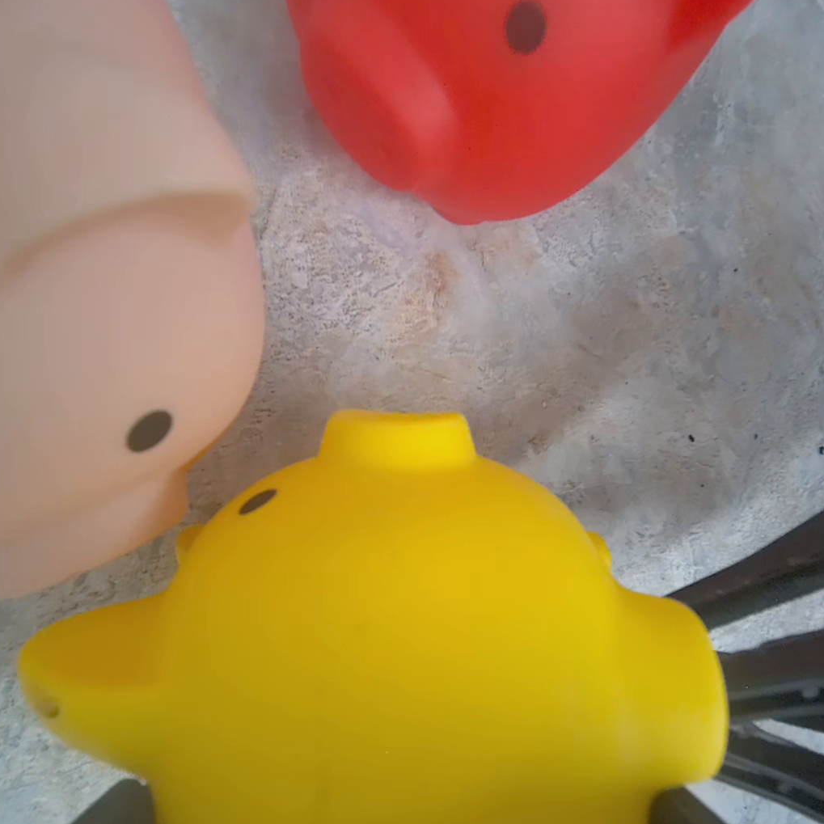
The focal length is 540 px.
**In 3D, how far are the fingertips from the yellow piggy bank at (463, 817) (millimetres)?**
22

